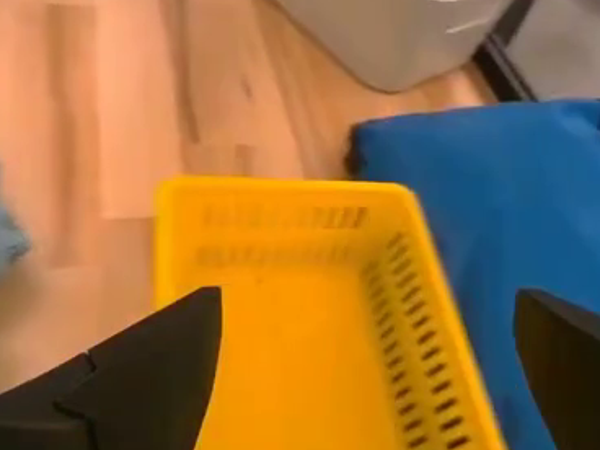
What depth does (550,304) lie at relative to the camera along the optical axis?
3.71 inches

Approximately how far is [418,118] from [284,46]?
0.136 metres

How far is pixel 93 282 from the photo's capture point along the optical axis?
9.49 inches

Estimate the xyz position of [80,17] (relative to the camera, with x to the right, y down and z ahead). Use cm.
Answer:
(-14.2, -13.5, 34.5)

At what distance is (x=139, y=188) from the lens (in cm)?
27.7

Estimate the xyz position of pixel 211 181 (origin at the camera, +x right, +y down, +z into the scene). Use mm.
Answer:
(-36, -18, 217)

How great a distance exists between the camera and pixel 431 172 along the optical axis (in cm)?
26.1

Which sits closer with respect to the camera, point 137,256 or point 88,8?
point 137,256

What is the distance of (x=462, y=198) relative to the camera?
0.814 feet

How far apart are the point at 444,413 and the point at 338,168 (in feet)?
0.540

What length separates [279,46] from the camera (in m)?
0.378

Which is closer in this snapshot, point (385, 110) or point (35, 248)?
point (35, 248)

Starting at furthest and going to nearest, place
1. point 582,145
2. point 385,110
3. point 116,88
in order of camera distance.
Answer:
point 385,110 → point 116,88 → point 582,145

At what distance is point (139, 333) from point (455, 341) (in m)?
0.147

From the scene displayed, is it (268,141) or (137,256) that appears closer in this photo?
(137,256)

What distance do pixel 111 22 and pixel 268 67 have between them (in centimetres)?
10.6

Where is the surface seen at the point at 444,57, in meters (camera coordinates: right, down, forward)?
(0.107, -0.124, 0.382)

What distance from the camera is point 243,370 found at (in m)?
0.231

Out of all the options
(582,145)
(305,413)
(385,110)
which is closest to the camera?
(305,413)

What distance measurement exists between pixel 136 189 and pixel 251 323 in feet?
0.310

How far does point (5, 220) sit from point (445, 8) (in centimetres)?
26.9

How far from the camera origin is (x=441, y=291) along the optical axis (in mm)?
213

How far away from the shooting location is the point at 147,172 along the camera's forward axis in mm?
284
